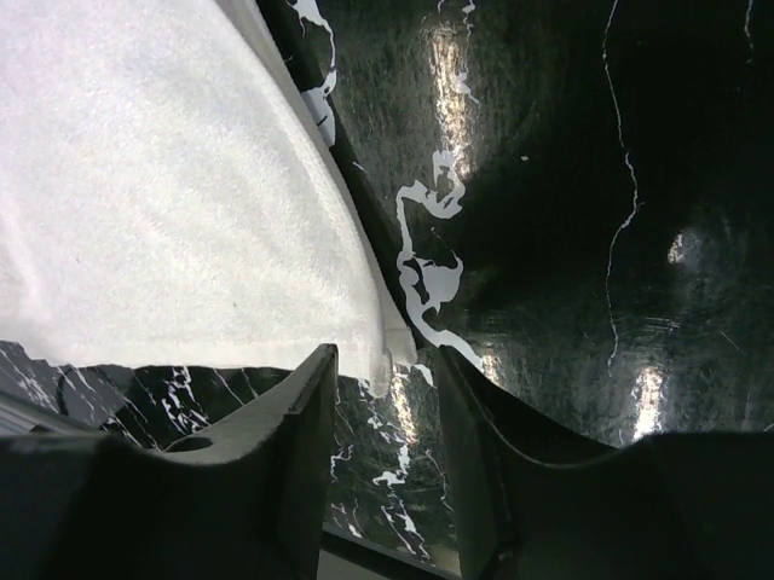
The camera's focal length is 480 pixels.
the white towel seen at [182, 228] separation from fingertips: 0.10 m.
